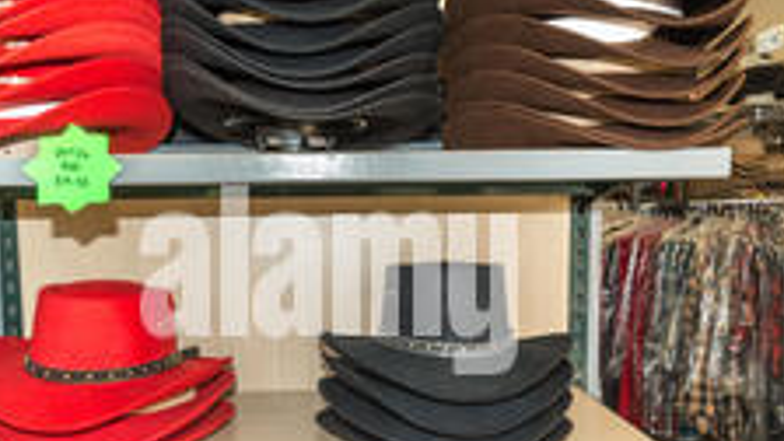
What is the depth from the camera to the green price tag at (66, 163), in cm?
94.3
